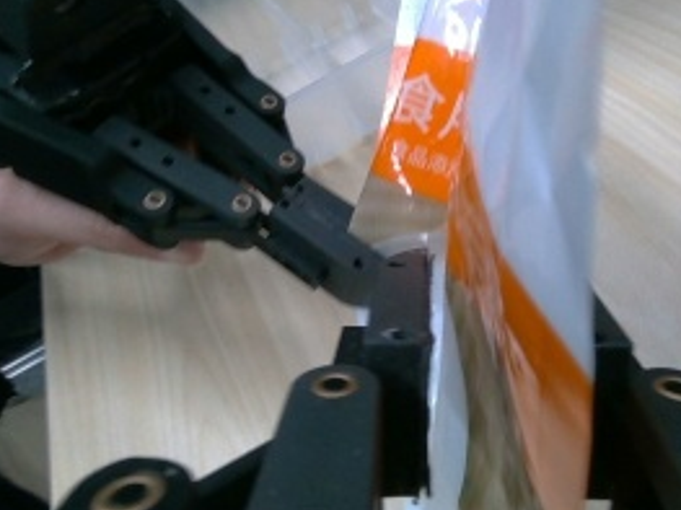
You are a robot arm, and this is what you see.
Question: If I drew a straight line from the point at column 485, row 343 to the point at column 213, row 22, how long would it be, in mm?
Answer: ~360 millimeters

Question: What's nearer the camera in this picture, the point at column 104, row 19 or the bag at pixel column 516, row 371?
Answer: Pretty sure it's the bag at pixel column 516, row 371.

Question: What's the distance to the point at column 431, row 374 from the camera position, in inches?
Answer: The camera is 3 inches from the point at column 431, row 374.

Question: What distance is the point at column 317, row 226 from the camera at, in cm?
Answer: Its depth is about 17 centimeters.

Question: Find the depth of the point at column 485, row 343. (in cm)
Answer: It's 7 centimeters away.

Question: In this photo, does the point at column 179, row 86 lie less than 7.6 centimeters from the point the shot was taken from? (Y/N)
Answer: N.

